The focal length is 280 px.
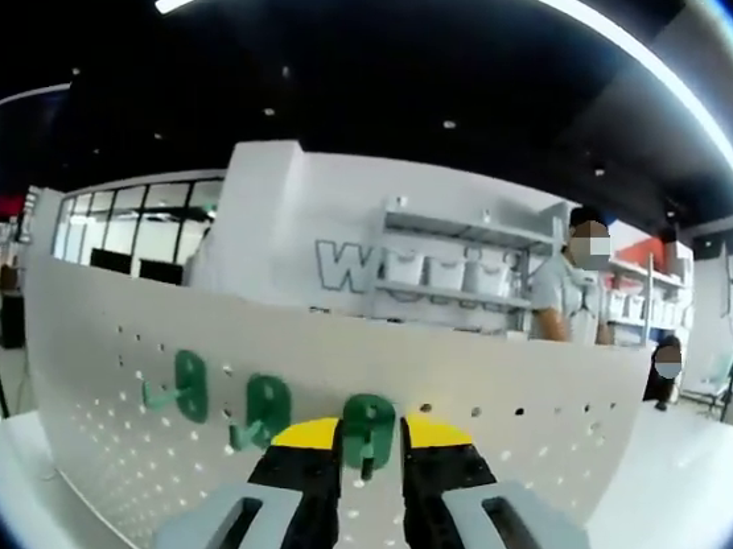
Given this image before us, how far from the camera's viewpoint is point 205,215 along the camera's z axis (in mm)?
3311

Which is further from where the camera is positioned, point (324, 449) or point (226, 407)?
point (226, 407)

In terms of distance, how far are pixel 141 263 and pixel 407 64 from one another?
4085mm

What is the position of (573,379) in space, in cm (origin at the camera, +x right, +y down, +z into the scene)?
(11.6, 5.7, 11.7)

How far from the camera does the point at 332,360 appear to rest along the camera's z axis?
5.00 inches

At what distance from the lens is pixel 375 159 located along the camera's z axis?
274.0 cm

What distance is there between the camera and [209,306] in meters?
0.134

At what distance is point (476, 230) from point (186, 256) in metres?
3.548

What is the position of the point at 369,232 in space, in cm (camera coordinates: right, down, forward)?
(2.5, -40.0, 267.7)

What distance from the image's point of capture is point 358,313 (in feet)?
8.588

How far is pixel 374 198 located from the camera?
8.857ft

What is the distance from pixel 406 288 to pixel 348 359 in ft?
6.329

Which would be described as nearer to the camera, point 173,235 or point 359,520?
point 359,520

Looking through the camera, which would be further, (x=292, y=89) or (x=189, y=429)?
(x=292, y=89)

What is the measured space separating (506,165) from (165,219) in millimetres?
4506

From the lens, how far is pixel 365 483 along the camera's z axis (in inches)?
4.71

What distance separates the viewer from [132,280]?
140 millimetres

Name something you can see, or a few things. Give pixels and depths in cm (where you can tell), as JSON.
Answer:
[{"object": "green hook", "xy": [369, 429], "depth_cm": 12.0}, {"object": "pegboard", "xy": [115, 396]}]
